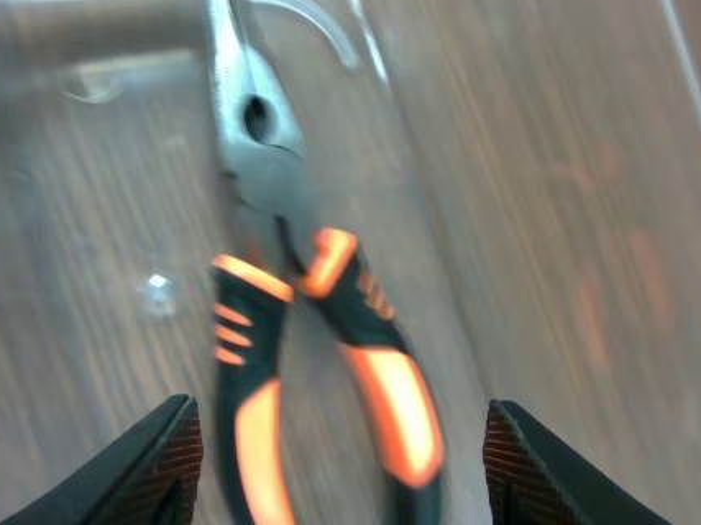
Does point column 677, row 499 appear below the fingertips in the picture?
Yes.
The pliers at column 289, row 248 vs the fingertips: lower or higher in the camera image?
In the camera image, the pliers at column 289, row 248 appears higher than the fingertips.
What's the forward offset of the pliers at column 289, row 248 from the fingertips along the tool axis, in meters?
In the gripper's forward direction, the gap from the tips to the pliers at column 289, row 248 measures 0.054 m.
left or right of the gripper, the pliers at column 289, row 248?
Relative to the gripper, the pliers at column 289, row 248 is on the left.
